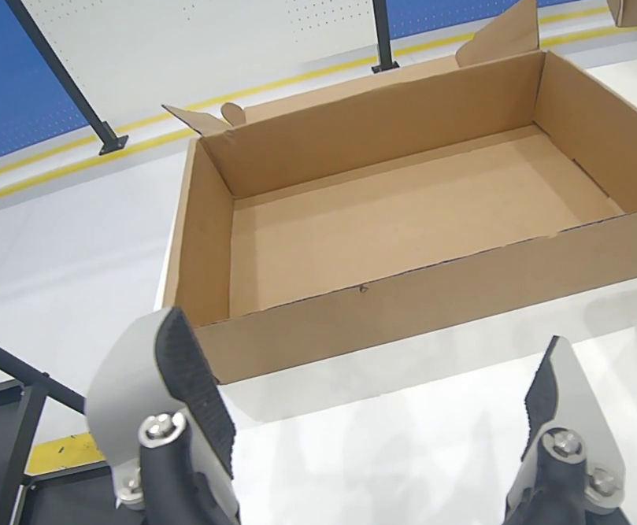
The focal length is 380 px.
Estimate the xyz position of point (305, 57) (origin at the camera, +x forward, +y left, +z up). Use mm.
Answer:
(1814, 53, 907)

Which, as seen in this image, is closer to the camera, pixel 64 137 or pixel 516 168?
pixel 516 168

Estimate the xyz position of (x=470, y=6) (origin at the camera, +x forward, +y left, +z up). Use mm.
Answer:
(1739, -665, 1121)

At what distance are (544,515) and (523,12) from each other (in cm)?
44.1

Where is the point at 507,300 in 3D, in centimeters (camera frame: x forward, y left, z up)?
(23.0, -11.9, -2.3)

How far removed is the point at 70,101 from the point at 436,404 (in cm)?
197.2

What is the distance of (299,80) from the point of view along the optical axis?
1832mm

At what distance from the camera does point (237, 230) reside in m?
0.359

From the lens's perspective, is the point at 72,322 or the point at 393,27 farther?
the point at 393,27

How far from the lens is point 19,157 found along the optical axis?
5.703 feet

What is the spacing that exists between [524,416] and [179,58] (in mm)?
1904

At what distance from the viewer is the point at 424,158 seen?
0.379 m

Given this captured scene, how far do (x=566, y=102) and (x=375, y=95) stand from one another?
0.164 meters

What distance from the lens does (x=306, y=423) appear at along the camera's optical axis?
215mm

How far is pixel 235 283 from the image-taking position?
0.313m

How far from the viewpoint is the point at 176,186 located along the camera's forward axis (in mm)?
1445

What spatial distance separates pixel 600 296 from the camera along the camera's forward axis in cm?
23.1

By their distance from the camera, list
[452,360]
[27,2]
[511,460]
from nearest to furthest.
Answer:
[511,460], [452,360], [27,2]

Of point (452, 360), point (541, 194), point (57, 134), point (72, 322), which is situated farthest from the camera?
point (57, 134)

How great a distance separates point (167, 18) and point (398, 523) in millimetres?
1909

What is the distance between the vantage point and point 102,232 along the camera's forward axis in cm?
132.3

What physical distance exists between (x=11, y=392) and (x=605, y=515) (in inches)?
26.36

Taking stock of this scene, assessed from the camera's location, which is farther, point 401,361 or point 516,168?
point 516,168
